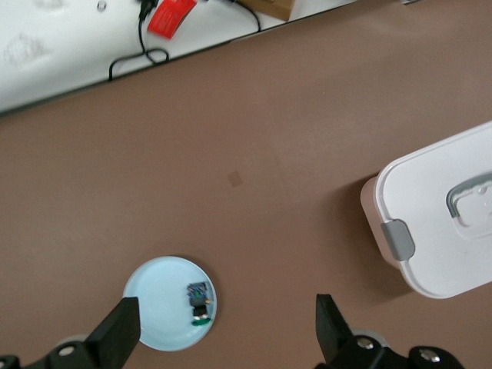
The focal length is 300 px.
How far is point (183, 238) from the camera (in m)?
0.613
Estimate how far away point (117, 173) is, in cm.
61.9
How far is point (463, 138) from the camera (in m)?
0.475
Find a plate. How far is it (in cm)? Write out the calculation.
Pixel: (159, 284)
Edge pixels: (156, 258), (189, 346)
Size in pixels = √((189 - 156)² + (346 - 258)²) = 94 px
Actual size ≈ 18.3 cm
Distance = focal length · actual size / size in pixels = 300 · 18.3 / 94 = 58.4 cm
